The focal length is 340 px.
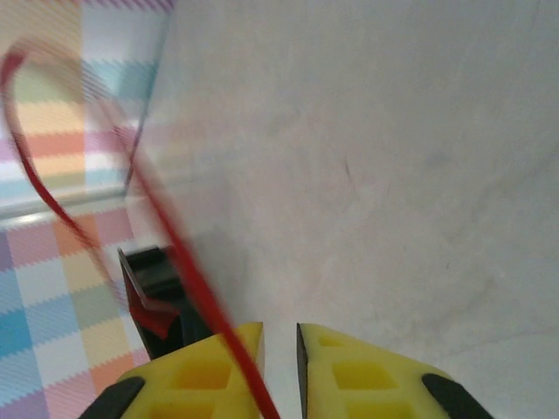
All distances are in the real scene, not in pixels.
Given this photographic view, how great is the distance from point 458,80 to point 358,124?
0.175 ft

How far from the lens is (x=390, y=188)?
0.551ft

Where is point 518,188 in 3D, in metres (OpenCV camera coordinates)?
(0.087, -0.008, 0.121)

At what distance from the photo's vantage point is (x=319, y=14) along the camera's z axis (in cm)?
18.1

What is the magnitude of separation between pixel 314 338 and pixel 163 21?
0.402 meters

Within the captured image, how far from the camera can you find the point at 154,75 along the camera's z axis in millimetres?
464

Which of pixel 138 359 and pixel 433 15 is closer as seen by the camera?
pixel 433 15

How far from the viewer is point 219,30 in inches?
10.71

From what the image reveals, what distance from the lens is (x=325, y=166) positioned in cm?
20.4

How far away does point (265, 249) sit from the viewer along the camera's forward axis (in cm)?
29.0

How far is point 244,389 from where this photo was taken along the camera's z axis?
62 mm

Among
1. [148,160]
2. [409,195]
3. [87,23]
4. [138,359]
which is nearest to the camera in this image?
[409,195]

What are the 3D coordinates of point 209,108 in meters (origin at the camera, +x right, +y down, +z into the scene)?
(-0.062, -0.095, 0.319)

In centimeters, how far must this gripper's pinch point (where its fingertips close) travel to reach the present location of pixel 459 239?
9.5

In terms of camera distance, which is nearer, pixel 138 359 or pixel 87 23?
pixel 87 23

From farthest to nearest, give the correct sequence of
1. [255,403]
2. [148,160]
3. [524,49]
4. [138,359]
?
[138,359] → [148,160] → [524,49] → [255,403]

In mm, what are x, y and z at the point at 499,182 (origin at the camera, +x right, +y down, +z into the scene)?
(83, -11, 126)

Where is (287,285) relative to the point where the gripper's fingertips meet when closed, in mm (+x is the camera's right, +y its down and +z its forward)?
(8, 23, 178)

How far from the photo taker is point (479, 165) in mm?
131

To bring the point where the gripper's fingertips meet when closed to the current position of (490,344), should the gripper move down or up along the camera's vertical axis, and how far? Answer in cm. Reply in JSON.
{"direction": "down", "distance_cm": 2.1}

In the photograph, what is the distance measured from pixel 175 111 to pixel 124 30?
99 millimetres

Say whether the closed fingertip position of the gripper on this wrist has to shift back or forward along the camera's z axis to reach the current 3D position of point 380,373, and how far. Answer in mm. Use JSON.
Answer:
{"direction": "back", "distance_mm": 23}

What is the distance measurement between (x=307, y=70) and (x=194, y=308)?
11.69 inches

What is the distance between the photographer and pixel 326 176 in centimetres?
20.6

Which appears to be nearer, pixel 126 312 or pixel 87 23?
pixel 87 23

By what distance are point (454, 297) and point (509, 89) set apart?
88 millimetres

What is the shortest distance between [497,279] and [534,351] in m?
0.029
